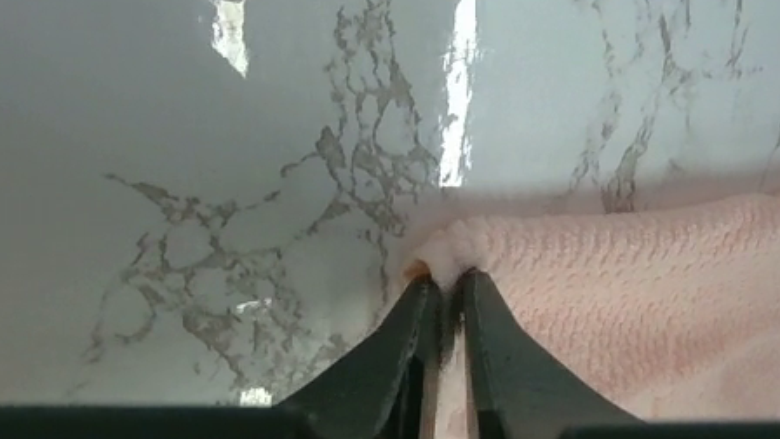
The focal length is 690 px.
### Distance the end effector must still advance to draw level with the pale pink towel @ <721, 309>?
4 centimeters.

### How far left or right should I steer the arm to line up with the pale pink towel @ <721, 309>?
9 centimeters to the right.

